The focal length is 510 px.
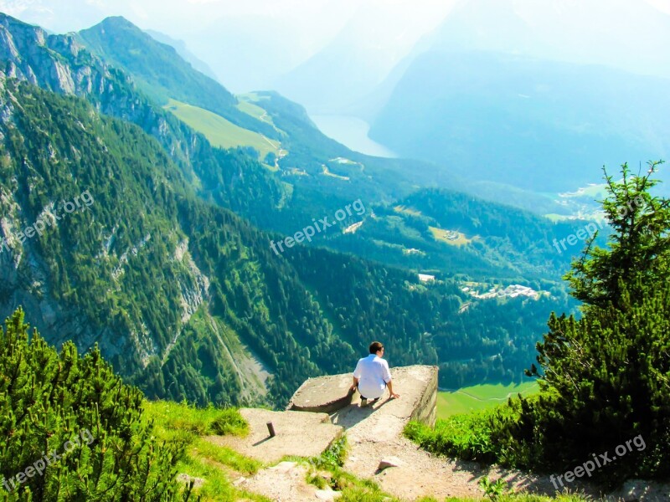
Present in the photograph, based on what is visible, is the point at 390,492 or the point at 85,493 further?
the point at 390,492

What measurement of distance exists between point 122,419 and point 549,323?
11361mm

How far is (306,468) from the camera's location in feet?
44.0

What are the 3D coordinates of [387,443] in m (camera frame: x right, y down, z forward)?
(1.73, 6.38, 16.77)

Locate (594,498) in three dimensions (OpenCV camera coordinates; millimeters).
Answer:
(5849, 5585, 11445)

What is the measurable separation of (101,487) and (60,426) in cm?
181

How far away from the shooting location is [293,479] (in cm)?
1279

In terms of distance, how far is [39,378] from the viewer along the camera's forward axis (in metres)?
11.3

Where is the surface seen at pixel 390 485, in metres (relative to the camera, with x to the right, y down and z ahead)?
(1.52, 6.41, 13.83)

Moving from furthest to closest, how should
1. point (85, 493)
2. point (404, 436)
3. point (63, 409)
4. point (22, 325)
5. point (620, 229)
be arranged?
1. point (620, 229)
2. point (404, 436)
3. point (22, 325)
4. point (63, 409)
5. point (85, 493)

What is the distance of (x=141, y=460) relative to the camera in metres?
8.96

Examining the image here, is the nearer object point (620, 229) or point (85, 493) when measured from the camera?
point (85, 493)

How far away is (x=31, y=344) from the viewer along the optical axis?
12.5 meters

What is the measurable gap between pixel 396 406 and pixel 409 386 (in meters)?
1.93

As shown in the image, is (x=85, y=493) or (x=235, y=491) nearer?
(x=85, y=493)

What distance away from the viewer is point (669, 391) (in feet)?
35.9

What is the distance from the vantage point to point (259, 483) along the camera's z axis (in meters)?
12.5

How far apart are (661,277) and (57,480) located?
786 inches

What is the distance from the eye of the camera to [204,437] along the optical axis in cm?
1591

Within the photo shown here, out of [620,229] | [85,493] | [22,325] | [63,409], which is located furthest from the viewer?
[620,229]

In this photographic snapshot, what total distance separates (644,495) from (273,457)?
367 inches

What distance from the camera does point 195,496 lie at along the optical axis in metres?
9.62

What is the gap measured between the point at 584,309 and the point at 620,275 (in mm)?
2309
